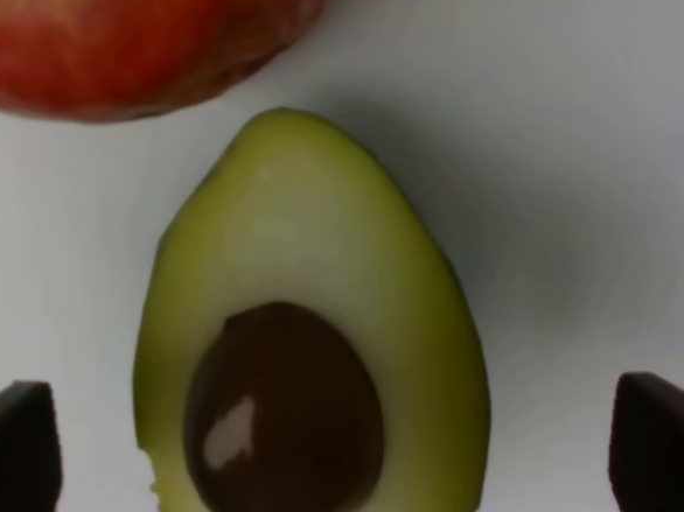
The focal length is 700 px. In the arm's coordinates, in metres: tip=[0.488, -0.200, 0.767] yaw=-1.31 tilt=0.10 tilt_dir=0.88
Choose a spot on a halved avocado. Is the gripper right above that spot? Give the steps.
Halved avocado: pixel (312, 374)
Spot straight below the gripper: (336, 417)
Error right in the image ≈ -0.003 m
Error up in the image ≈ 0.010 m
Image right, in the arm's axes = (cos(yaw), sin(yaw)) = (cos(-1.31), sin(-1.31)) = (0.258, -0.966)
Image up, in the arm's axes = (-sin(yaw), cos(yaw)) = (0.966, 0.258)
Move = error right * image right + error up * image up = -0.003 * (0.258, -0.966) + 0.010 * (0.966, 0.258) = (0.009, 0.005) m
New position = tip + move = (0.488, -0.200) + (0.009, 0.005) = (0.497, -0.195) m
Distance to move = sqrt(0.009^2 + 0.005^2) = 0.010 m
Lined up (within 0.02 m)? 0.010 < 0.02, so yes
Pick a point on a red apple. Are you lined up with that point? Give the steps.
Red apple: pixel (85, 36)
Spot straight below the gripper: (336, 417)
Error right in the image ≈ -0.027 m
Error up in the image ≈ 0.063 m
Image right, in the arm's axes = (cos(yaw), sin(yaw)) = (cos(-1.31), sin(-1.31)) = (0.258, -0.966)
Image up, in the arm's axes = (-sin(yaw), cos(yaw)) = (0.966, 0.258)
Move = error right * image right + error up * image up = -0.027 * (0.258, -0.966) + 0.063 * (0.966, 0.258) = (0.054, 0.042) m
New position = tip + move = (0.488, -0.200) + (0.054, 0.042) = (0.542, -0.158) m
Distance to move = sqrt(0.054^2 + 0.042^2) = 0.068 m
Lined up (within 0.02 m)? 0.068 >= 0.02, so no
